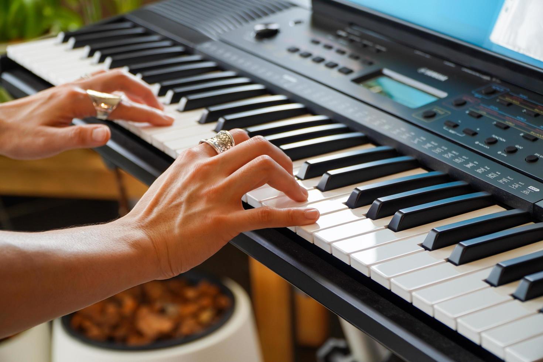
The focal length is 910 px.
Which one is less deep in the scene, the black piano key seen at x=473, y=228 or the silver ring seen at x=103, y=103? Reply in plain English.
The black piano key.
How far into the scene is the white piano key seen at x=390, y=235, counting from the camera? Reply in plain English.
I'd estimate 62.3 centimetres.
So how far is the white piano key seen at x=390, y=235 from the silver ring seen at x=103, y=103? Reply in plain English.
Roughly 32.5 centimetres.
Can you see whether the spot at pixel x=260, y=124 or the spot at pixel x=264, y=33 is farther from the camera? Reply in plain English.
The spot at pixel x=264, y=33, it's more distant.
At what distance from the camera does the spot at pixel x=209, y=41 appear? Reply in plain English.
94.4 centimetres.
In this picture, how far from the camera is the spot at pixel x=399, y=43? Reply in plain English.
86.1 centimetres or so.
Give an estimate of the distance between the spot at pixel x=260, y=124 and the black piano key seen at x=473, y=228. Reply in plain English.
24.1 centimetres
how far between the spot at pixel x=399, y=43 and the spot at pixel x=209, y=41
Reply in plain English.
Roughly 20.3 centimetres.
